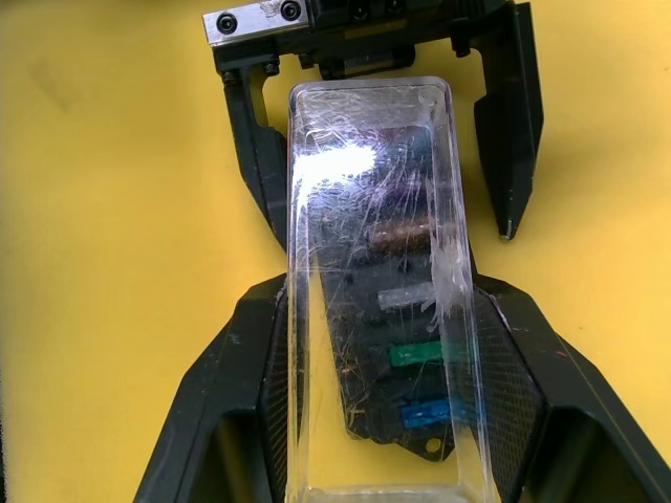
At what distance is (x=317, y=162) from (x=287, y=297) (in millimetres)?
33

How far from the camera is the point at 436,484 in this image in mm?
100

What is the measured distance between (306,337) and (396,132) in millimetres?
52

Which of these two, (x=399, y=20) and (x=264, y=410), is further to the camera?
(x=399, y=20)

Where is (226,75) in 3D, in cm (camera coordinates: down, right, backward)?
(-5.4, -3.4, -12.8)

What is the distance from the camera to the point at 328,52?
0.136m

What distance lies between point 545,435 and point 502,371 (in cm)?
1.2

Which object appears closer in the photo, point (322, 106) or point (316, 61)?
point (322, 106)

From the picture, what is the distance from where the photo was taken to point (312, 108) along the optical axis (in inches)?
3.85

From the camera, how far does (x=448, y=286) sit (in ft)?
0.299

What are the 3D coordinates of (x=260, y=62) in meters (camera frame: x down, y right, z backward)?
(-0.058, -0.023, -0.126)

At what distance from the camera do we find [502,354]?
70 mm

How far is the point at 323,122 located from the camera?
0.098m

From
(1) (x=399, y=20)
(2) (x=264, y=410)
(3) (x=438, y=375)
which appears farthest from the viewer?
(1) (x=399, y=20)

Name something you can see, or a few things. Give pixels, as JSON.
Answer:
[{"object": "transparent plastic rectangular cover", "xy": [371, 261]}]

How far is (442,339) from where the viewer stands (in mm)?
90

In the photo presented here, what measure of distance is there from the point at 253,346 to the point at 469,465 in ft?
0.163

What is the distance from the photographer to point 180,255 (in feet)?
0.493
